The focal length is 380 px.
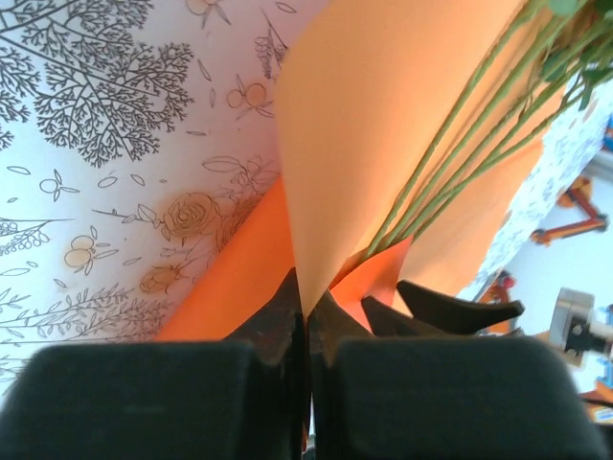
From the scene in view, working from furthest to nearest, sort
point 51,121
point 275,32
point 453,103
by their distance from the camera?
point 453,103 → point 275,32 → point 51,121

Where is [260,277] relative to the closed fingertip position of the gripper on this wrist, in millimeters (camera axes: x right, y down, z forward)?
(-26, 8, 64)

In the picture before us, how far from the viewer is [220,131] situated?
0.568 feet

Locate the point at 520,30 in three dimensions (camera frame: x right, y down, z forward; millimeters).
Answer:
(162, -149, 276)

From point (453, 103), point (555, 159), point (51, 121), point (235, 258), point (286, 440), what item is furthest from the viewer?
point (555, 159)

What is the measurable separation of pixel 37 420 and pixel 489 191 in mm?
496

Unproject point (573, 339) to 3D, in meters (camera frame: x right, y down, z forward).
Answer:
(0.199, 0.080, 0.272)

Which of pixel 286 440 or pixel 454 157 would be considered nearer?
pixel 286 440

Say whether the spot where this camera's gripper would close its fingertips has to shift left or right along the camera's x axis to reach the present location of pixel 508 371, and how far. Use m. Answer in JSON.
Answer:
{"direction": "right", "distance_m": 0.016}

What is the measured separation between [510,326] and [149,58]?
0.908 m

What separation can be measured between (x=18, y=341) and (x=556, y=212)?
0.981 meters

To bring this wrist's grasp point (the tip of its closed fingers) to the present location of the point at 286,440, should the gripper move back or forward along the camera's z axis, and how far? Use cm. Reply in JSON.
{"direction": "back", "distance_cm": 8.0}

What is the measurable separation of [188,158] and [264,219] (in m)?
0.058

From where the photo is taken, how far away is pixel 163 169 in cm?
16.5

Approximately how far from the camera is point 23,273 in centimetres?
15.0

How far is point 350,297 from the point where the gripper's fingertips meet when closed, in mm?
199

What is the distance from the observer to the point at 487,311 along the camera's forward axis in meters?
0.358

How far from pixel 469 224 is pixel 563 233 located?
0.507 m

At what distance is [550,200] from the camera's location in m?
0.727

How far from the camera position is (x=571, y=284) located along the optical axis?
793mm

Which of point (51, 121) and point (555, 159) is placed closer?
point (51, 121)

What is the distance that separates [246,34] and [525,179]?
516 millimetres

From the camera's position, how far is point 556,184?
2.263 ft

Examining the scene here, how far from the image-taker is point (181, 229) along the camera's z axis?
0.190 meters

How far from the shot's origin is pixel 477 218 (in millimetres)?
485

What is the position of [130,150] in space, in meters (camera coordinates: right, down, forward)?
(-0.070, -0.032, 0.151)
